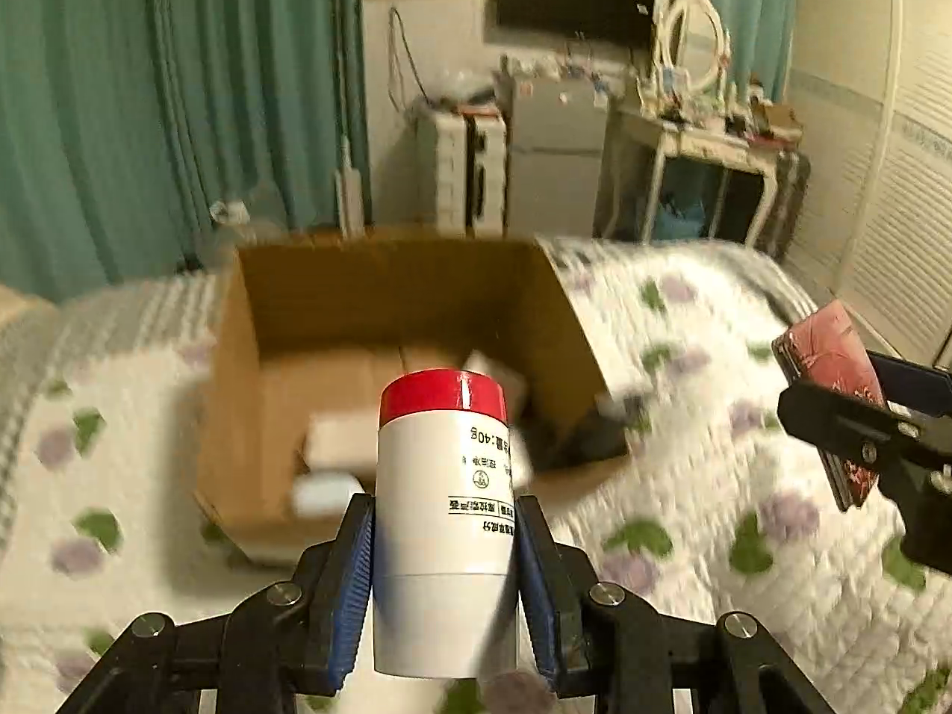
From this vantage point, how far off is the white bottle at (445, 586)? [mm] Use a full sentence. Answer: The white bottle at (445, 586) has a depth from the camera of 90 millimetres.
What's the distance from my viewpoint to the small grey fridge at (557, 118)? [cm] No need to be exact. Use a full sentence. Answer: The camera sees the small grey fridge at (557, 118) at a depth of 139 centimetres.
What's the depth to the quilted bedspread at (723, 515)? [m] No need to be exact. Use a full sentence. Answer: The camera sees the quilted bedspread at (723, 515) at a depth of 0.25 metres.
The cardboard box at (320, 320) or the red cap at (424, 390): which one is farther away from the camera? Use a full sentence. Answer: From the camera's viewpoint, the farther of the cardboard box at (320, 320) and the red cap at (424, 390) is the cardboard box.
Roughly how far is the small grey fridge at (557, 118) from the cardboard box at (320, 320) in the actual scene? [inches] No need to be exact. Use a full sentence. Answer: The actual distance between the small grey fridge at (557, 118) and the cardboard box at (320, 320) is close to 59 inches.
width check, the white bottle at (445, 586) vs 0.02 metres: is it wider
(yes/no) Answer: Yes.
